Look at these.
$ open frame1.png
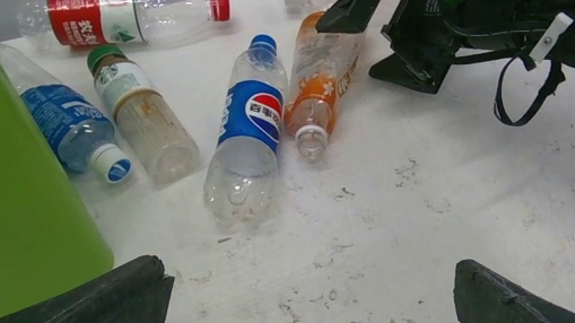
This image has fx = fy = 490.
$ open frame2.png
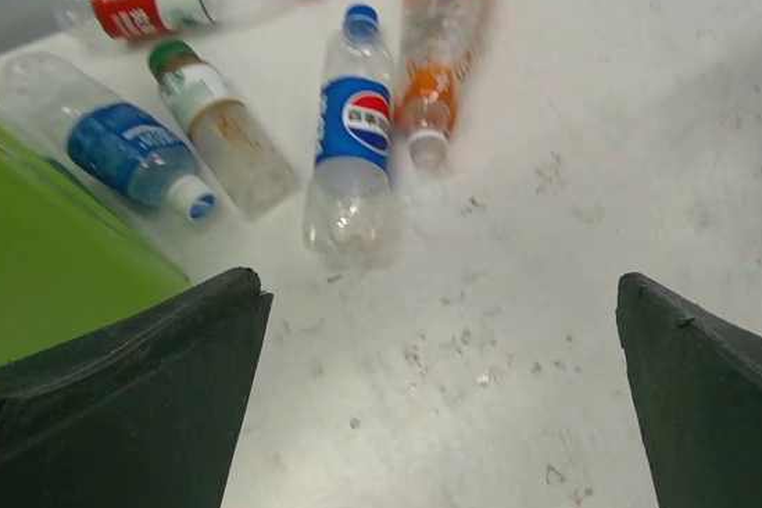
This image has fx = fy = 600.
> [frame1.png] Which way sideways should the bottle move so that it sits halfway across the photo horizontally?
Right.
